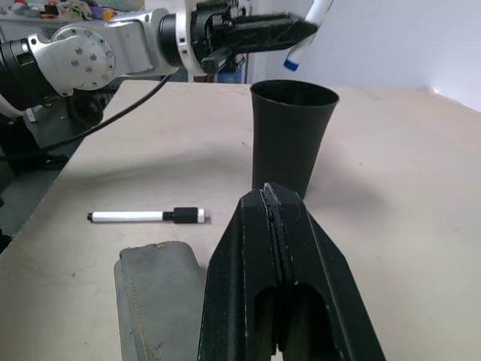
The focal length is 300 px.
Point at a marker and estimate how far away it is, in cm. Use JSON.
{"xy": [183, 214], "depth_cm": 25.8}
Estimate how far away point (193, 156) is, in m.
0.36
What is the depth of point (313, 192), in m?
0.32
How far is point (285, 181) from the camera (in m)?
0.27
